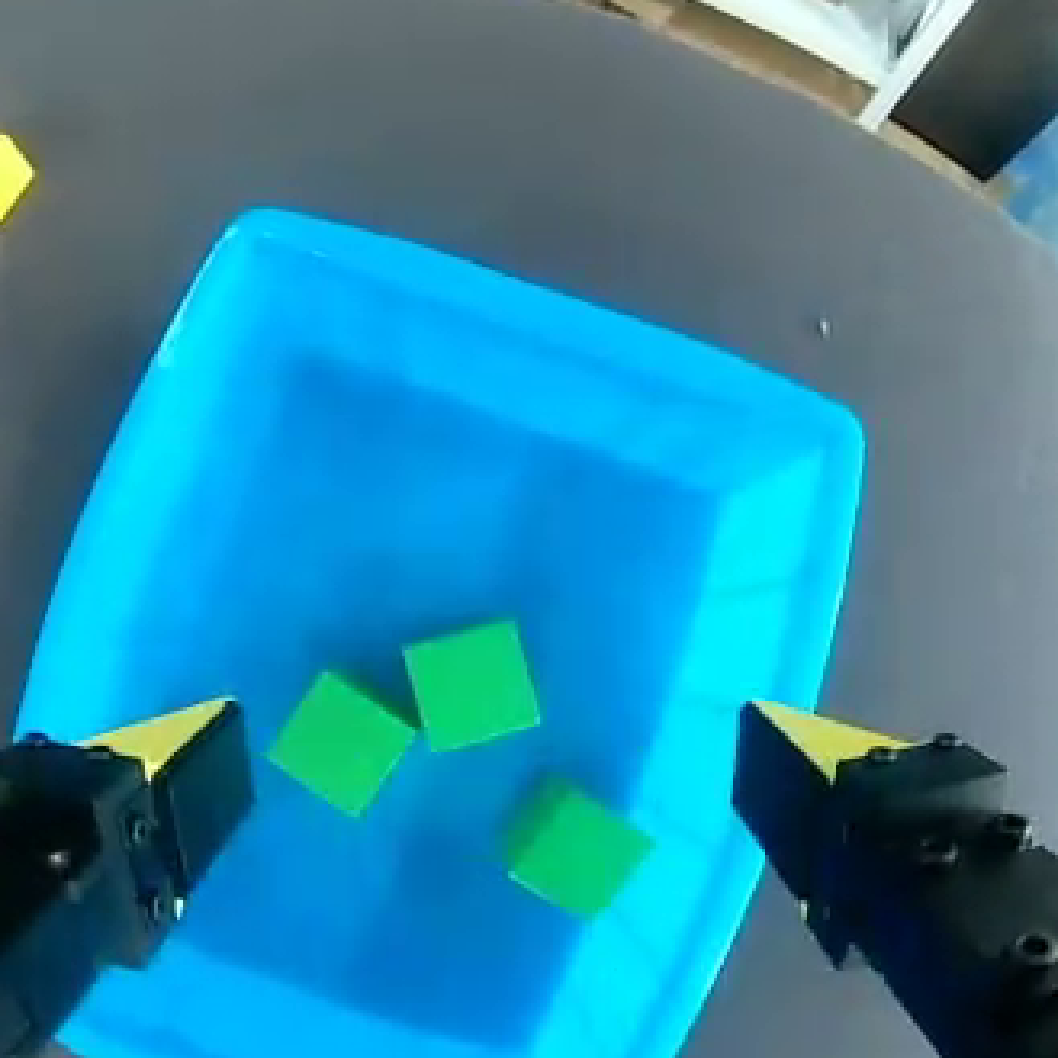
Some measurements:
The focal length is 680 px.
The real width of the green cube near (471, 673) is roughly 3.0 centimeters.
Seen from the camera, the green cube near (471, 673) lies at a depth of 16.4 centimeters.
